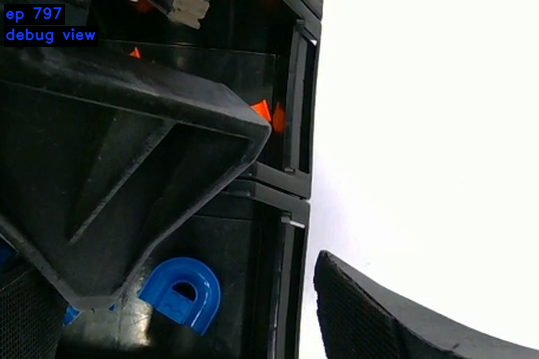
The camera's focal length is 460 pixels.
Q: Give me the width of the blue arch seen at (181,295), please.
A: Approx. 1.9 inches
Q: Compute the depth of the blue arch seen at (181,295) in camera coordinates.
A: Approx. 11.3 inches
